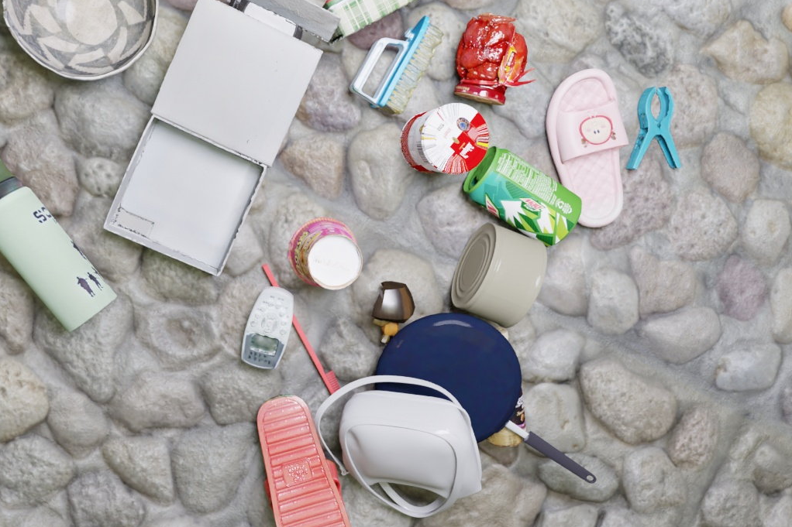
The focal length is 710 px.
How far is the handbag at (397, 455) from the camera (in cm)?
96.9
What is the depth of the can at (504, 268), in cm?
95.9
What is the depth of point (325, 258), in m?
0.88
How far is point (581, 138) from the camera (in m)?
0.97
